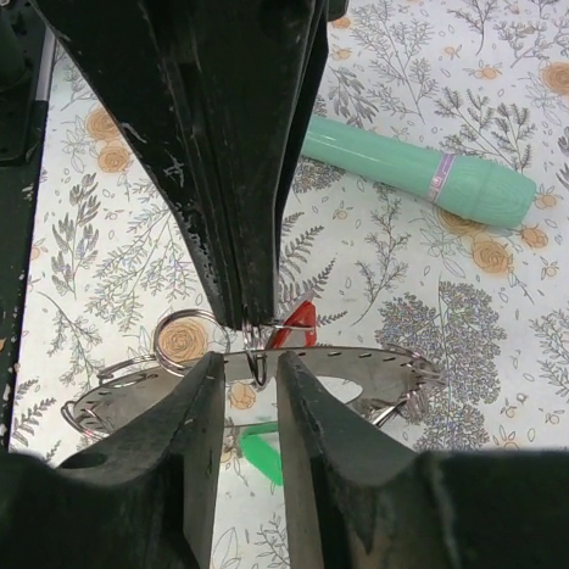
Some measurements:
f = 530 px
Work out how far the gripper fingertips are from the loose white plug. Not in the image
